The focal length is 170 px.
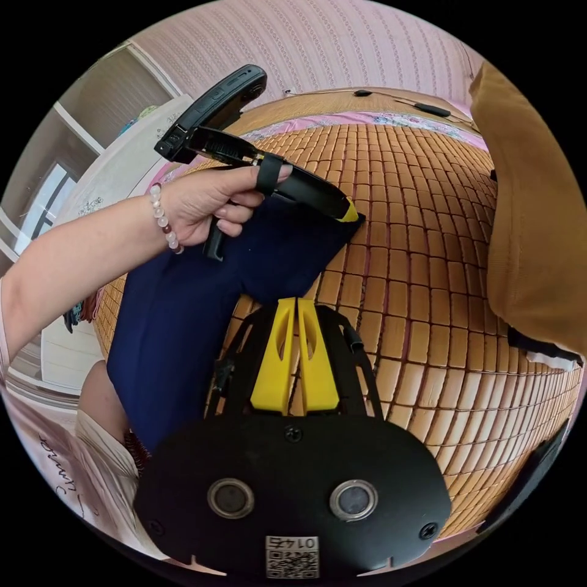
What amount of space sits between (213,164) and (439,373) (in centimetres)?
66.7

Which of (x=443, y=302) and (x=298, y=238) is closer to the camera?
(x=443, y=302)

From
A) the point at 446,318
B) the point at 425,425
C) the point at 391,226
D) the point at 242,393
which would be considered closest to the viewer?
the point at 242,393

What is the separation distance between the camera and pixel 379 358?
0.405 ft

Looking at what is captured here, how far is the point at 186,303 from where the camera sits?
0.207 meters

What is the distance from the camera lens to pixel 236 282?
7.44 inches

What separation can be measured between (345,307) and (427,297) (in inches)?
3.02

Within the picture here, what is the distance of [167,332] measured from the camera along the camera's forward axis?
0.203 metres

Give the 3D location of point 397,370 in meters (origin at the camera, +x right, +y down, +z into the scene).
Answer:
(0.083, 0.056, 0.115)

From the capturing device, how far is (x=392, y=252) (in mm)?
148

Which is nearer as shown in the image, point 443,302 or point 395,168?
point 443,302

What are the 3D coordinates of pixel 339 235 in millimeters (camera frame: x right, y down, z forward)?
(48, -67, 168)

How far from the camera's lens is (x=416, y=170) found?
16.9cm

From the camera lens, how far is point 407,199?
16.0cm

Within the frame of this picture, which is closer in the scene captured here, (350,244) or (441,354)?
(441,354)

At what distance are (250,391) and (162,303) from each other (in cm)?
25.7

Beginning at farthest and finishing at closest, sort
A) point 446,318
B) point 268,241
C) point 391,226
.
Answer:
point 268,241 → point 391,226 → point 446,318

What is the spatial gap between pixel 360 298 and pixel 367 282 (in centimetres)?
1.7

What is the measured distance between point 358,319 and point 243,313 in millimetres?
113

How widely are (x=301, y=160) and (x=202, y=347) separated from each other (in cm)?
32.7

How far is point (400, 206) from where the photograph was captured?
0.159m

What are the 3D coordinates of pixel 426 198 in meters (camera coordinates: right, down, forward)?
(0.165, -0.126, 0.152)

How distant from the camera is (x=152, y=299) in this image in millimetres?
244
